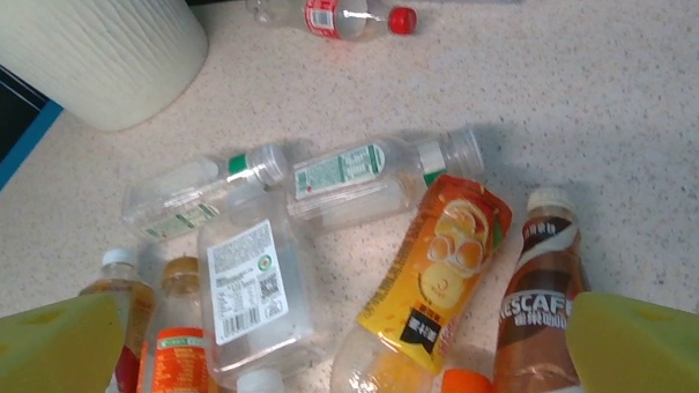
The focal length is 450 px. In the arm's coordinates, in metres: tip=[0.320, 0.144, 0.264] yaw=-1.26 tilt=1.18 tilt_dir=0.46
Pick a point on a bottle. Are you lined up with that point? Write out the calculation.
Bottle: at (394, 351)
Going straight down, the gripper lands: below the picture
Offset right in the picture: about -0.038 m
Offset up in the picture: about 0.047 m
Picture right, in the arm's axes = (cos(yaw), sin(yaw)) = (cos(-1.26), sin(-1.26)) = (0.306, -0.952)
Picture up, in the arm's axes = (-sin(yaw), cos(yaw)) = (0.952, 0.306)
Move = offset right * picture right + offset up * picture up = -0.038 * (0.306, -0.952) + 0.047 * (0.952, 0.306) = (0.033, 0.051) m
New position = tip + move = (0.320, 0.144) + (0.033, 0.051) = (0.353, 0.195) m
Distance to move = sqrt(0.033^2 + 0.051^2) = 0.061 m
Lined up (within 0.02 m)? 0.061 >= 0.02, so no
